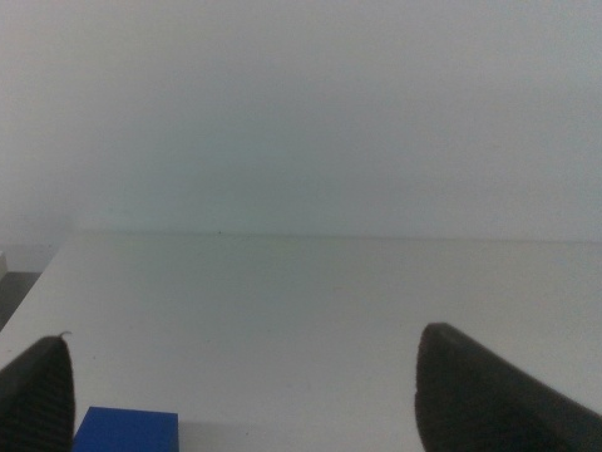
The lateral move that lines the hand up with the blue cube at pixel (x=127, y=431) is 5.7 centimeters left.
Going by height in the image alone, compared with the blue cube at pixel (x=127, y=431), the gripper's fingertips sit higher.
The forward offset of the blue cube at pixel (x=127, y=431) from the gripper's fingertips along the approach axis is 14.0 centimeters.
